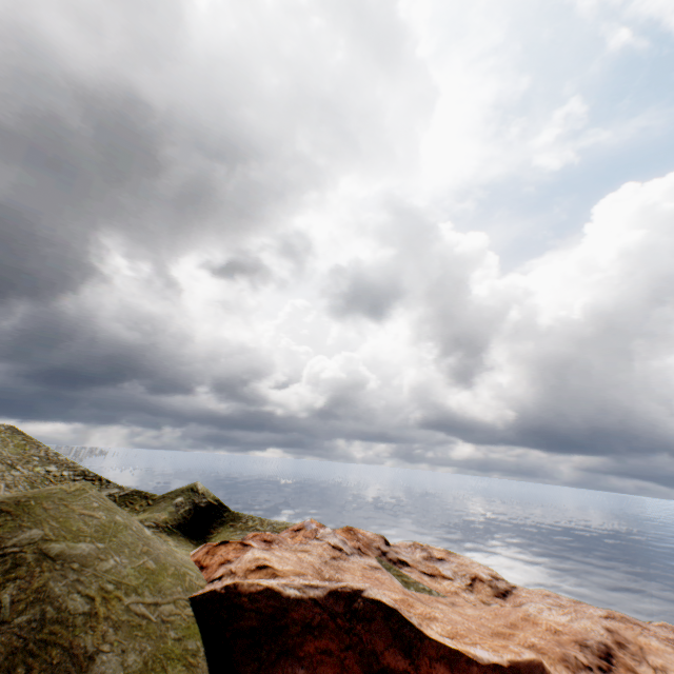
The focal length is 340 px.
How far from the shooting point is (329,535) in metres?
30.3

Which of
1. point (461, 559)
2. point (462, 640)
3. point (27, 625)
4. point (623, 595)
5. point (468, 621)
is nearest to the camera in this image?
point (27, 625)

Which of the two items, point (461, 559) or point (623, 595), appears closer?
point (461, 559)

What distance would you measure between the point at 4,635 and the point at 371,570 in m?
23.6

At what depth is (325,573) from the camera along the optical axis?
80.9 ft

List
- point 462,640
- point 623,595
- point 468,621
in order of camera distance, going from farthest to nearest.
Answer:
1. point 623,595
2. point 468,621
3. point 462,640

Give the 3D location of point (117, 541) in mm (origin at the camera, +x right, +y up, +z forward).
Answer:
(-11810, -11017, 18125)

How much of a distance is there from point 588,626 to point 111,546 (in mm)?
38459

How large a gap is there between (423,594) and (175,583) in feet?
74.5

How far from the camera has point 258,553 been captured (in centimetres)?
2298

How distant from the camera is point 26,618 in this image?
12.8 meters

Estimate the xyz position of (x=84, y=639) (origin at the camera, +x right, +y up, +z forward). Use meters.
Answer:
(-9.87, -11.85, 13.19)

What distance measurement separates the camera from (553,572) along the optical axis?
78.2 metres

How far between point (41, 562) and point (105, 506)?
17.9 feet

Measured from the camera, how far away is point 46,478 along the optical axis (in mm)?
39125

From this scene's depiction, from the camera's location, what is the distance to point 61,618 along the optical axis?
13.3 metres

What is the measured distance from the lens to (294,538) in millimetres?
29078

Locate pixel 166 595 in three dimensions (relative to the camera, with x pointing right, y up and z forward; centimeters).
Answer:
(-874, -1328, 1731)

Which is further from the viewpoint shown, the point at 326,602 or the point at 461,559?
the point at 461,559

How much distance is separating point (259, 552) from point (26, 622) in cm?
1308

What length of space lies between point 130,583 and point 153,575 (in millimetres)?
1517

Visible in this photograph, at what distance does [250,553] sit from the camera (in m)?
22.9

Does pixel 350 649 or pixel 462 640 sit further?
pixel 462 640
